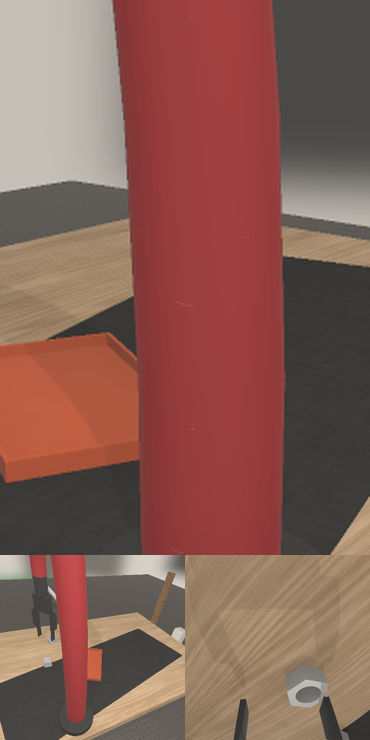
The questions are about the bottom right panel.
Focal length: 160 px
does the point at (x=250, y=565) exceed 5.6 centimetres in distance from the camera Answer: yes
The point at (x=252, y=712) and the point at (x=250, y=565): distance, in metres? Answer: 0.142 metres
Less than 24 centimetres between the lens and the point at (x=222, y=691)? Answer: yes
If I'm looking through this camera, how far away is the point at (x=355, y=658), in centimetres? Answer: 12.4 centimetres
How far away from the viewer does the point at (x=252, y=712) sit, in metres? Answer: 0.159 metres
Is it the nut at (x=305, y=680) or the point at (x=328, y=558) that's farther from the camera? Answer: the nut at (x=305, y=680)
